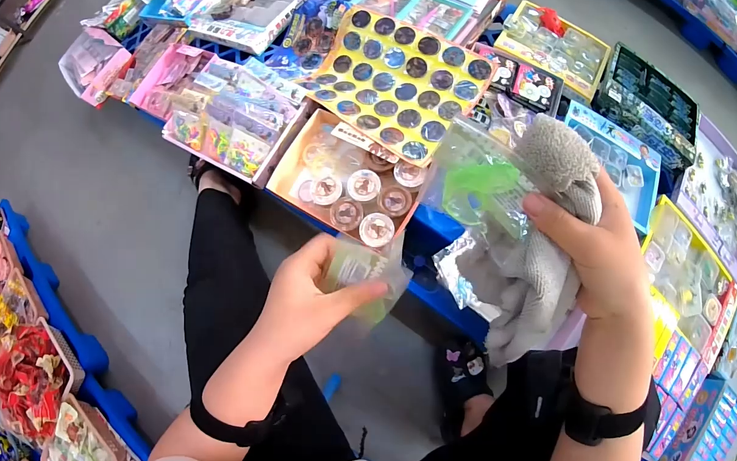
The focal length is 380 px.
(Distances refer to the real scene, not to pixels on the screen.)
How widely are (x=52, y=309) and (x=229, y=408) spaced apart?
981mm

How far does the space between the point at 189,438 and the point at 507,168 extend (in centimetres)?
36.2

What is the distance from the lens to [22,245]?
35.39 inches

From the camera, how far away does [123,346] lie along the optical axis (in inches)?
34.69

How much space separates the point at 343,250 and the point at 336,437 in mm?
340

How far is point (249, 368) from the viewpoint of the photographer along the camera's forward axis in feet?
0.924

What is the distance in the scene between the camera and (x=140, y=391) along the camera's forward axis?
83.1cm

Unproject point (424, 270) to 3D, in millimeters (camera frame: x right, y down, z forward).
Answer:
(124, 86, 817)

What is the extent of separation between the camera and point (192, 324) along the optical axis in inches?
21.96

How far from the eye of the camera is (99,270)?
0.963m

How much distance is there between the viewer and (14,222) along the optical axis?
0.943 m

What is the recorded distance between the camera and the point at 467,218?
0.267 meters

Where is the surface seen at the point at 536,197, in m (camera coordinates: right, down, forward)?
(0.111, -0.024, 0.229)

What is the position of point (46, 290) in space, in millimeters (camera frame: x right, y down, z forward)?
(-1010, 159, 849)

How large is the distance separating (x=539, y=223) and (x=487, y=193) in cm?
4.2

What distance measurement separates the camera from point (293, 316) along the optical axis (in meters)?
0.288
